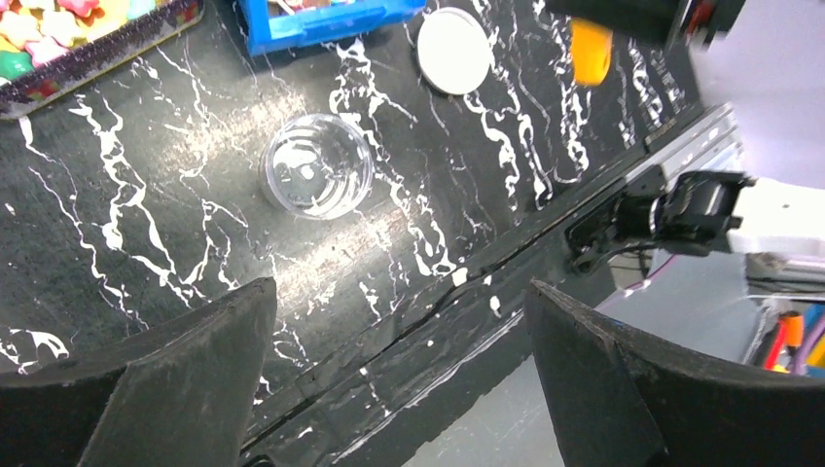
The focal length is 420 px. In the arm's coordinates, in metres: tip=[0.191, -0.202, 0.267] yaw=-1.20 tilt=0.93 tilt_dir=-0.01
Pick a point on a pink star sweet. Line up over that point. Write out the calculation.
Pink star sweet: pixel (44, 51)
Where the gripper would land: (274, 248)
Gap right in the picture ≈ -0.156 m
Gap up in the picture ≈ 0.139 m
Picture right, in the arm's axes = (cos(yaw), sin(yaw)) = (cos(-1.20), sin(-1.20)) = (0.362, -0.932)
Picture up, in the arm's axes = (-sin(yaw), cos(yaw)) = (0.932, 0.362)
Move = gap right * picture right + gap up * picture up = -0.156 * (0.362, -0.932) + 0.139 * (0.932, 0.362) = (0.073, 0.196) m
Goal = tip + move = (0.191, -0.202) + (0.073, 0.196) = (0.264, -0.006) m
Distance to move = sqrt(0.073^2 + 0.196^2) = 0.209 m
Lined up to begin with (within 0.02 m)? 0.209 >= 0.02, so no
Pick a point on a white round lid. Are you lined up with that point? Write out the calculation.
White round lid: pixel (453, 48)
Where the gripper would land: (274, 248)
Gap right in the picture ≈ 0.179 m
Gap up in the picture ≈ 0.205 m
Picture right, in the arm's axes = (cos(yaw), sin(yaw)) = (cos(-1.20), sin(-1.20)) = (0.362, -0.932)
Picture up, in the arm's axes = (-sin(yaw), cos(yaw)) = (0.932, 0.362)
Move = gap right * picture right + gap up * picture up = 0.179 * (0.362, -0.932) + 0.205 * (0.932, 0.362) = (0.256, -0.093) m
Goal = tip + move = (0.191, -0.202) + (0.256, -0.093) = (0.447, -0.295) m
Distance to move = sqrt(0.256^2 + (-0.093)^2) = 0.272 m
Lined up (within 0.02 m)? 0.272 >= 0.02, so no
